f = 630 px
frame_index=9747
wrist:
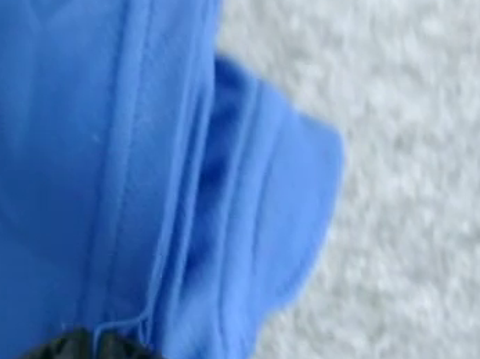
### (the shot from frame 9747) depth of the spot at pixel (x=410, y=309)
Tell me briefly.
Estimated at 7 in.

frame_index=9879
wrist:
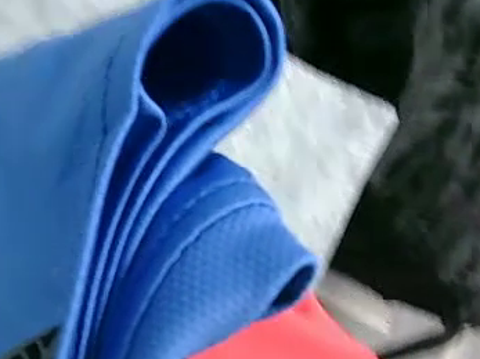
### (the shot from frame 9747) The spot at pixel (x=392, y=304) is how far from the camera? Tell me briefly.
About 7 in from the camera.

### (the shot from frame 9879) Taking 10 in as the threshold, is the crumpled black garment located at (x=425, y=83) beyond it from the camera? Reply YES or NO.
YES

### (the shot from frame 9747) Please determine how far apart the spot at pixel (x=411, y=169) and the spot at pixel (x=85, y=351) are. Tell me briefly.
About 4 in, straight-line.

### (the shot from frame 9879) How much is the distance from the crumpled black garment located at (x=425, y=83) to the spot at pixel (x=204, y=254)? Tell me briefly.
Roughly 16 in in a straight line.

